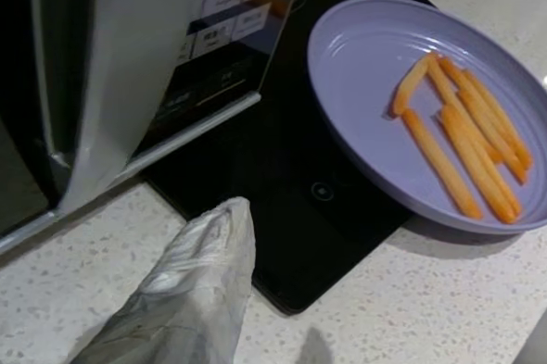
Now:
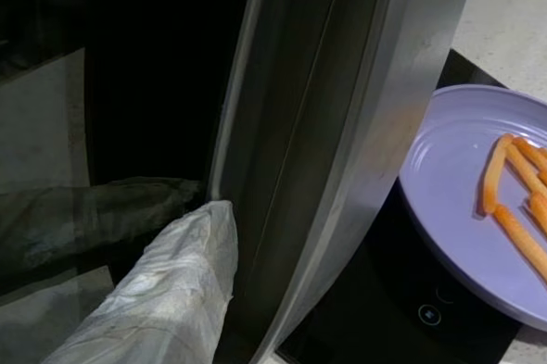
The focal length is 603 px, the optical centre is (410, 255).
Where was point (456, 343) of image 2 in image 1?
[343, 219]
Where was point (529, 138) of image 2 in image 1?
[455, 59]
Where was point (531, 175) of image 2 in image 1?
[449, 91]
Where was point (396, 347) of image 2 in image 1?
[283, 213]
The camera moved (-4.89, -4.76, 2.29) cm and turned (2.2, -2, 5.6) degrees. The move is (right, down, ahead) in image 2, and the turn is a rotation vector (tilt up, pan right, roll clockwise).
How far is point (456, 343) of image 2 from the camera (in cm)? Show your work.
In image 1: (343, 219)
Lens distortion: small
Without the rotation = (343, 219) rotated by (-2.2, 2, -5.6) degrees = (362, 248)
Disparity in y = 248 - 343 = -95 px
Pixels from centre = 248 - 255 = -7 px
Depth = (focal length * move down - pixels from centre * move ahead) / disparity = (603 * (-4.76) - (-7) * 2.29) / (-95) = (-2870.28 - (-16.03)) / (-95) = -2854.25 / (-95) = 30.0 cm
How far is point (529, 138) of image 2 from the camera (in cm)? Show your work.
In image 1: (455, 59)
Lens distortion: small
Without the rotation = (455, 59) rotated by (-2.2, 2, -5.6) degrees = (457, 79)
Disparity in x = 457 - 529 = -72 px
Pixels from centre = 457 - 410 = 47 px
Depth = (focal length * move right - pixels from centre * move ahead) / disparity = (603 * (-4.89) - 47 * 2.29) / (-72) = (-2948.67 - 107.63) / (-72) = -3056.3 / (-72) = 42.4 cm
